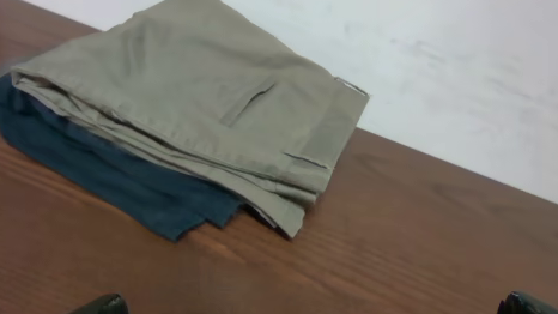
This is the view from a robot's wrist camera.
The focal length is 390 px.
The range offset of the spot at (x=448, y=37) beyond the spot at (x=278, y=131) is 11.9 centimeters.
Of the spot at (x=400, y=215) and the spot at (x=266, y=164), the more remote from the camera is the spot at (x=400, y=215).
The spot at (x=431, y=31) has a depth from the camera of 50.7 centimeters.
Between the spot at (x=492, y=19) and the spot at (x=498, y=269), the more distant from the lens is the spot at (x=492, y=19).
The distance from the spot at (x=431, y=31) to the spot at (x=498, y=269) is 31.1 centimeters.
